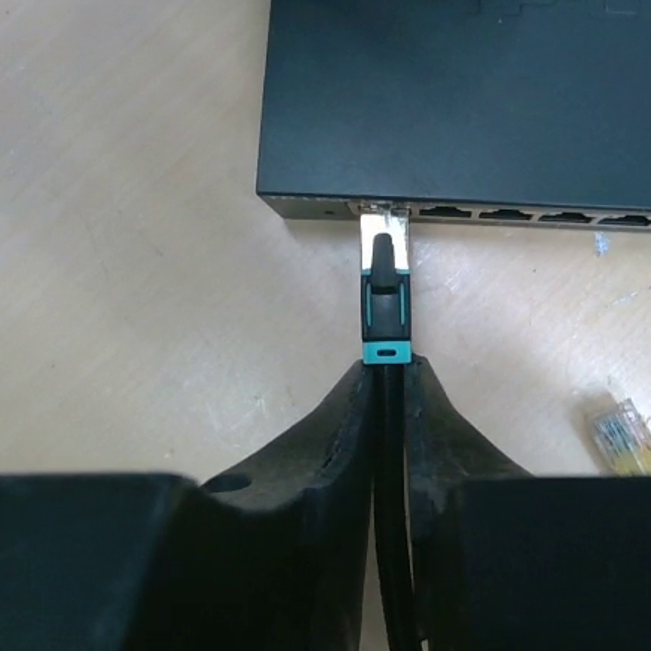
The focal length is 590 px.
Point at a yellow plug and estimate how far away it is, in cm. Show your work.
Position in the image: (623, 437)
Endpoints: (603, 460), (649, 432)
Apparent span = sqrt((649 - 603)**2 + (460 - 432)**2) = 54 px
Actual span ~ 1.3 cm
Distance = focal length * actual span / apparent span = 590 * 1.3 / 54 = 14.2 cm
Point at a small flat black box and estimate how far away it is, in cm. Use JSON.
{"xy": [575, 75], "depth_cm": 13.0}
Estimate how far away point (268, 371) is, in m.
0.150
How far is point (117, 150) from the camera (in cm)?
15.6
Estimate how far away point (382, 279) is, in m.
0.137
